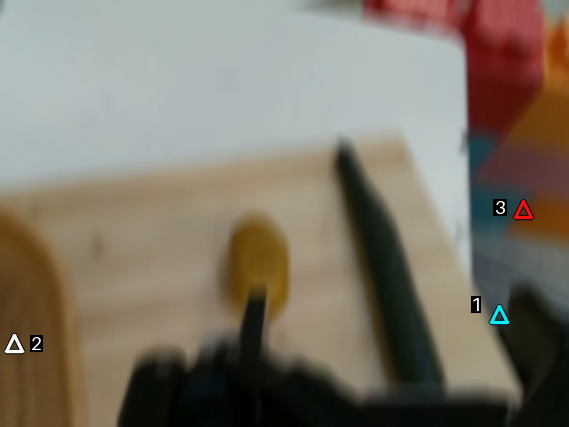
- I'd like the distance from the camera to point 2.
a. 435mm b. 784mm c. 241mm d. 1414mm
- a.
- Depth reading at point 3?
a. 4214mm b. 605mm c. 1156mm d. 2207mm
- c.
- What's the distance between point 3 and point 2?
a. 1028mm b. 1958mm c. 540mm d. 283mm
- a.
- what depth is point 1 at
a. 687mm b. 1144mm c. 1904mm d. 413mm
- b.
